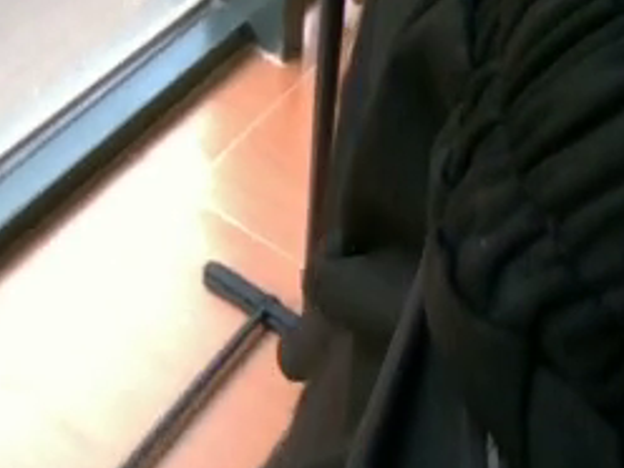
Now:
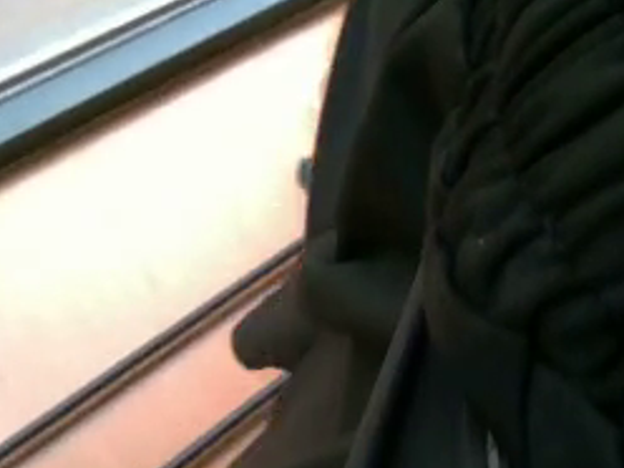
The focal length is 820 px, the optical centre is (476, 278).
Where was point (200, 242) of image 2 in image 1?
[117, 382]
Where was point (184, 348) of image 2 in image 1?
out of view
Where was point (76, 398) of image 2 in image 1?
out of view
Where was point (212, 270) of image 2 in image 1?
[138, 407]
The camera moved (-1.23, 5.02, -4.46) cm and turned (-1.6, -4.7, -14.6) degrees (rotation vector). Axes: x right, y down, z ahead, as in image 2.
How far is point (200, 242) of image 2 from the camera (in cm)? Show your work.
In image 1: (117, 382)
Lens distortion: small
Corrected for the turn = (117, 382) rotated by (1.6, 4.7, 14.6) degrees = (183, 274)
Shift in y = 274 - 242 = 32 px
Pixels from centre = 274 - 278 = -4 px
Depth = (focal length * move down - pixels from centre * move ahead) / shift = (820 * 5.02 - (-4) * (-4.46)) / 32 = (4116.4 - 17.84) / 32 = 4098.56 / 32 = 128.1 cm
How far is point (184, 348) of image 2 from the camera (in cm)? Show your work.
In image 1: out of view, so can't triangulate
Depth by eye ≈ 123.2 cm
